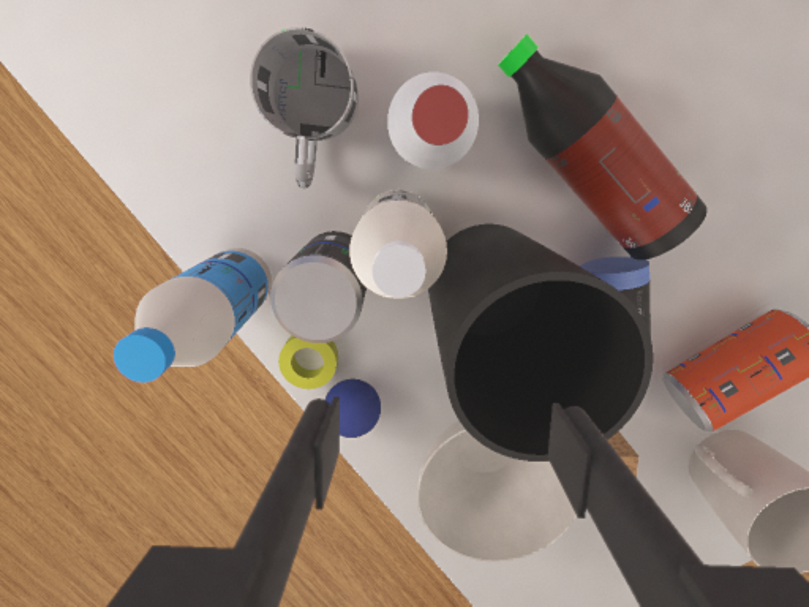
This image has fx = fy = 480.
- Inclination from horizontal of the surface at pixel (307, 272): 1°
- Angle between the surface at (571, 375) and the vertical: 0°
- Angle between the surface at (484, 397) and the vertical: 0°
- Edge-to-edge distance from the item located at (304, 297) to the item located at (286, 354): 0.037 m
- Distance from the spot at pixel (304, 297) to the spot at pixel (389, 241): 0.089 m
